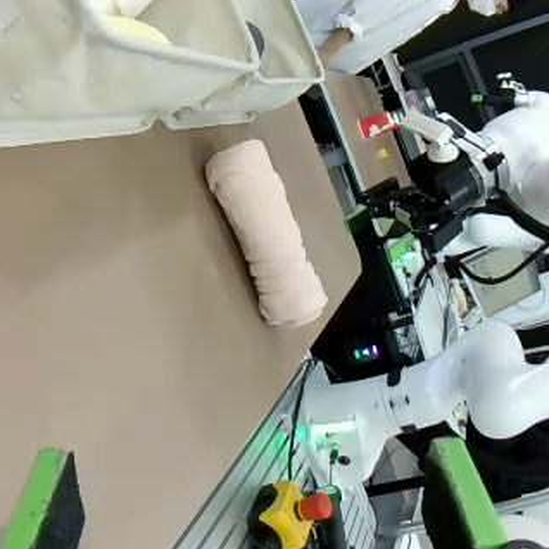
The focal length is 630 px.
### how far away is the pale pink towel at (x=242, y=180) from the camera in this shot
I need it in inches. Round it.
26 inches

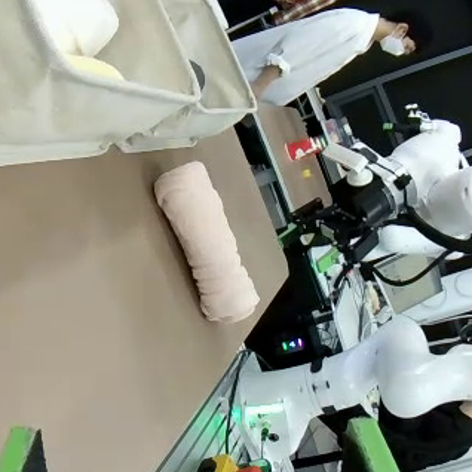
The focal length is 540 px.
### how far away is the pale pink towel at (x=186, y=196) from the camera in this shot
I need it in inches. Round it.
26 inches

